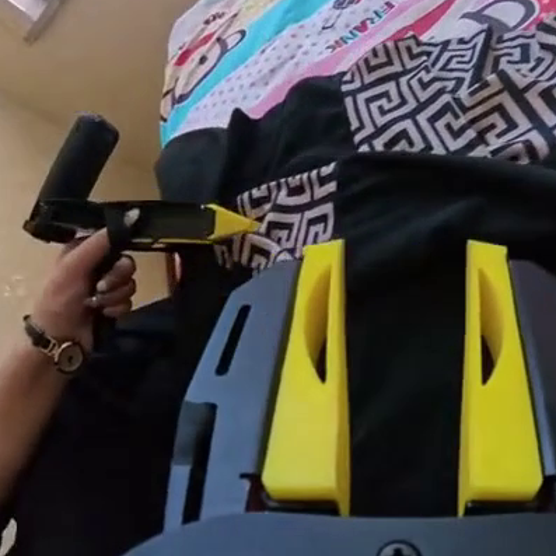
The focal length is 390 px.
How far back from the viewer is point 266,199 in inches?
13.19

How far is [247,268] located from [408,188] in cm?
15.7

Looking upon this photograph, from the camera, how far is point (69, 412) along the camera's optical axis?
1.267 feet

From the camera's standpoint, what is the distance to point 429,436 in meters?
0.208

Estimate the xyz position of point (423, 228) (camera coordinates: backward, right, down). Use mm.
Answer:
(-225, 88, -30)

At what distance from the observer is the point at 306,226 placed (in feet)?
1.005

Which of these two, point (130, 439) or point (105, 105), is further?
point (105, 105)

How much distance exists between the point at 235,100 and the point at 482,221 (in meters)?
0.373

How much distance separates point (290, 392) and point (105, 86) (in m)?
1.473

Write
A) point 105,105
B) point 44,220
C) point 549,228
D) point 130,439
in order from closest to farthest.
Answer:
point 549,228
point 44,220
point 130,439
point 105,105

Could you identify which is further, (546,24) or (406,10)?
(406,10)

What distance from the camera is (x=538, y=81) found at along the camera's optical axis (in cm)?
20.8

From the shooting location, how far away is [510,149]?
21.3 cm

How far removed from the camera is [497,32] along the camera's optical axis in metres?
0.257

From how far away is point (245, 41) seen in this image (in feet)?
1.712

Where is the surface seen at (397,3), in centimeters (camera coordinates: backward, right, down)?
(-36.2, 11.6, -31.2)

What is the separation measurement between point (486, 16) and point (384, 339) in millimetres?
304

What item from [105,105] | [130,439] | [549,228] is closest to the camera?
[549,228]

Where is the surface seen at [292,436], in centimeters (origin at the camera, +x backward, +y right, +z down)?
(-7.1, 0.2, 2.9)

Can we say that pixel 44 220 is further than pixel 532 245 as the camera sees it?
Yes

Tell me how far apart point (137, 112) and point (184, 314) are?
123.2 cm

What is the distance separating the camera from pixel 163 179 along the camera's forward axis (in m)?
0.498

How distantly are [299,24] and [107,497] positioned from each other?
0.586 m
